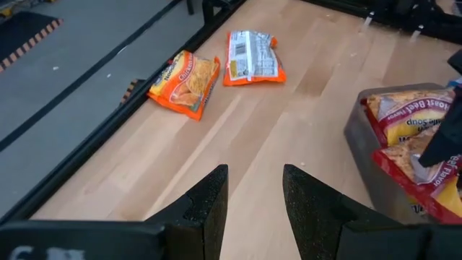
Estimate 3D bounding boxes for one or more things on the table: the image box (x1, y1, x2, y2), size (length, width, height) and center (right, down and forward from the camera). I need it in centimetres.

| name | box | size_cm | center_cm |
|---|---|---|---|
| orange noodle packet | [148, 51, 220, 121] | [13.3, 10.3, 4.7] | [-8.7, -9.6, 45.0] |
| orange noodle packet | [223, 30, 286, 86] | [13.0, 11.8, 3.5] | [4.7, -15.2, 48.8] |

